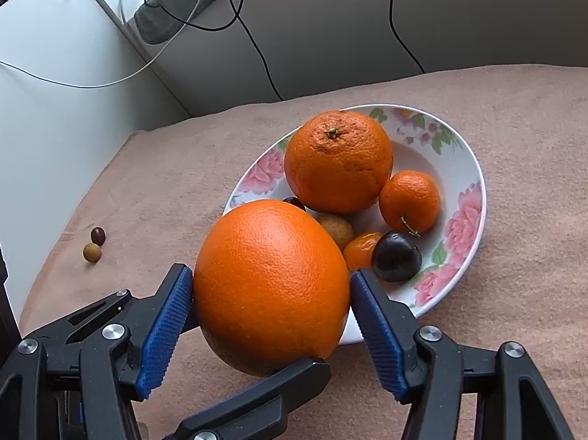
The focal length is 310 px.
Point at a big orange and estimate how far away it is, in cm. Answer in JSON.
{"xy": [270, 273], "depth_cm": 9.7}
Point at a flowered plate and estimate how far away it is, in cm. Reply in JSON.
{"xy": [426, 144], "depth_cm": 18.5}
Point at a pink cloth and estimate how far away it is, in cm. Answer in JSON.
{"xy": [156, 200], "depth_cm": 35.6}
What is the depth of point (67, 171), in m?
0.451
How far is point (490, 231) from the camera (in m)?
0.148
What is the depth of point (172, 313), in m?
0.091
